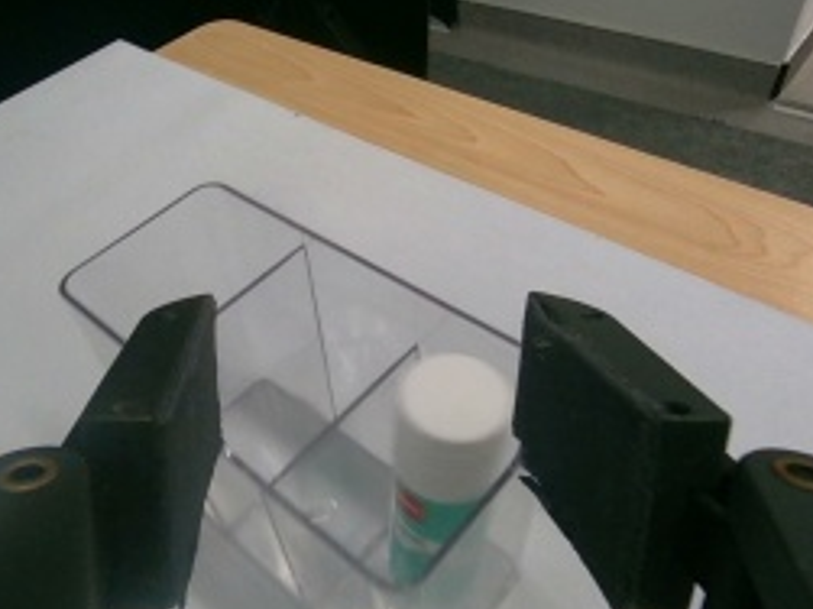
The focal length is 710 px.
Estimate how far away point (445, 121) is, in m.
0.43
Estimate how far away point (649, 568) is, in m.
0.07
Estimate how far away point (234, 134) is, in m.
0.43
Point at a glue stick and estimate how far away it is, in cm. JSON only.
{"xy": [451, 390], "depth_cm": 15.2}
